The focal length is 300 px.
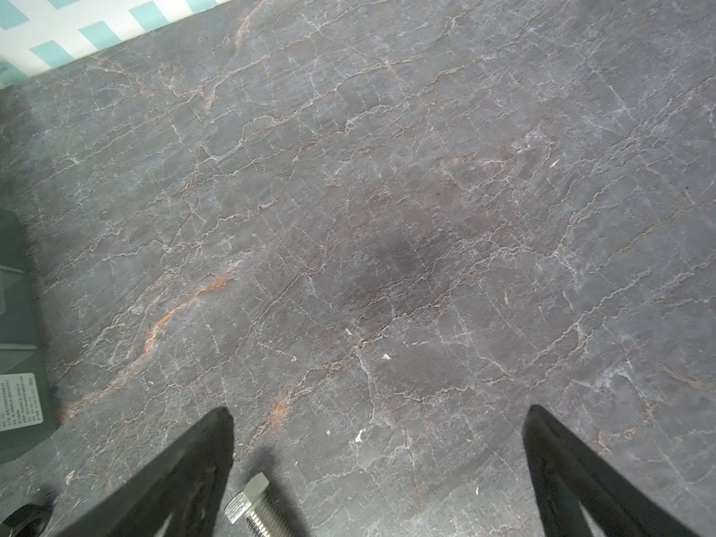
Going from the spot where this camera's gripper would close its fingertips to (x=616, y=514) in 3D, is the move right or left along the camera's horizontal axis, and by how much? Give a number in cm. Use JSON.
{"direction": "right", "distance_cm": 4.7}

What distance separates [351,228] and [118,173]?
222 mm

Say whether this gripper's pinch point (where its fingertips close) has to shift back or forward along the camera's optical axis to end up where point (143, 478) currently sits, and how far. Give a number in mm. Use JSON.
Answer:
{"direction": "back", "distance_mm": 28}

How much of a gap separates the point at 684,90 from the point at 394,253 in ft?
0.79

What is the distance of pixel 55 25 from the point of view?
13.30 inches

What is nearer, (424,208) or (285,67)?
(424,208)

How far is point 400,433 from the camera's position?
0.19 m

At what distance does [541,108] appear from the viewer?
21.7 cm

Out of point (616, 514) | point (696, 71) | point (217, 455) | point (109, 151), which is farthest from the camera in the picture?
point (109, 151)

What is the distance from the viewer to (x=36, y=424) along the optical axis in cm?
22.0

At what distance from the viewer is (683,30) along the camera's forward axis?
208 mm

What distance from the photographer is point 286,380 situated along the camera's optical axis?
0.684ft

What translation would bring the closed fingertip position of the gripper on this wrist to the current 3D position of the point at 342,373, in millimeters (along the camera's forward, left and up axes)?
(106, 15, -18)

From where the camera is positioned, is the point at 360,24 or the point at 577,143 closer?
the point at 577,143

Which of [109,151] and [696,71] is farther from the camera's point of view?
[109,151]

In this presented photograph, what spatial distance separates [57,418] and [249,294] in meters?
0.16

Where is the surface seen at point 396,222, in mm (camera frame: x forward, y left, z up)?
(219, -29, 32)

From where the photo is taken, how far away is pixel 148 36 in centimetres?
32.0

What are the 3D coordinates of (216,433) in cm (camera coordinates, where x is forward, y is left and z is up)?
(9.0, 4.0, -4.4)

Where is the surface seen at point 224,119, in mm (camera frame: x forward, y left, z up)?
(273, 118, 125)

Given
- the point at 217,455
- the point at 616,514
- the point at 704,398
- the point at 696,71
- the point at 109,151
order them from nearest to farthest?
the point at 616,514, the point at 217,455, the point at 704,398, the point at 696,71, the point at 109,151

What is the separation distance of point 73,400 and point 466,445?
10.89 inches

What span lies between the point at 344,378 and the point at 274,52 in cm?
27.9

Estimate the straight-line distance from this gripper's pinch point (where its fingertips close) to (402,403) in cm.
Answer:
10.2

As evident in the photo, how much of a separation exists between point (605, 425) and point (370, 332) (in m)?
0.14

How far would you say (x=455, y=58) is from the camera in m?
0.24

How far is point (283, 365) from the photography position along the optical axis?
0.693 feet
